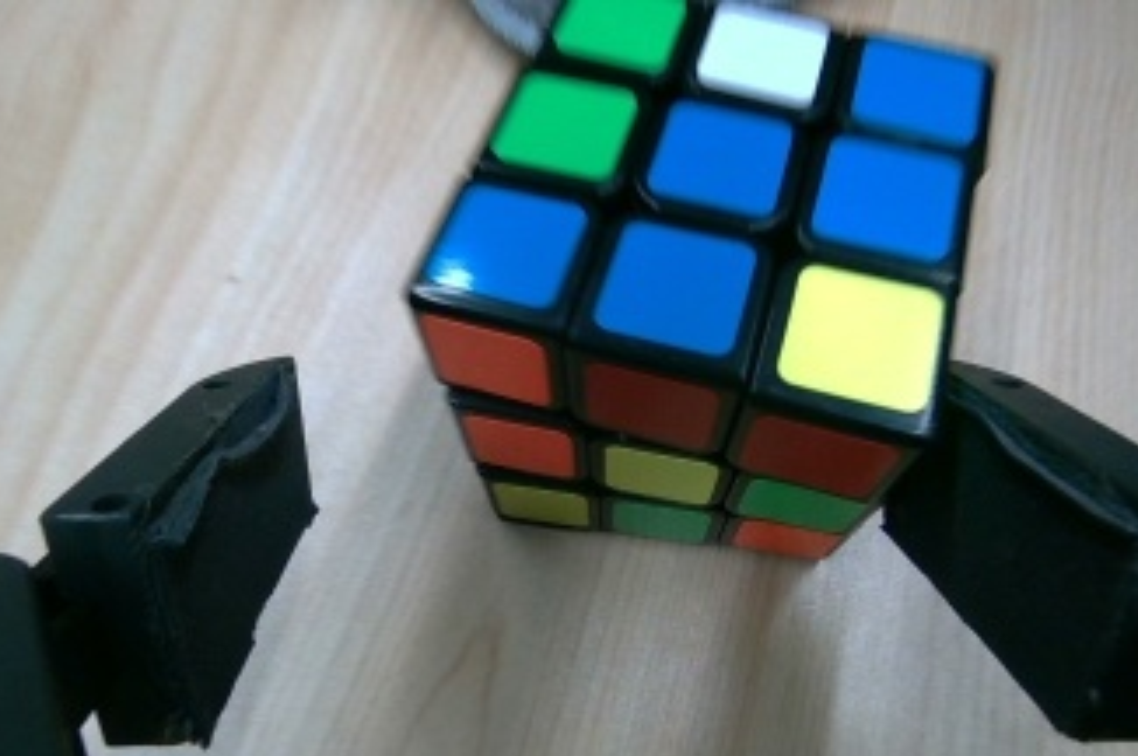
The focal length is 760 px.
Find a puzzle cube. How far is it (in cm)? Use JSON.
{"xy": [688, 285], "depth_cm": 7.1}
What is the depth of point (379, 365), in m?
0.14
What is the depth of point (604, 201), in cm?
7.5
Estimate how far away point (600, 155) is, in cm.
7.7
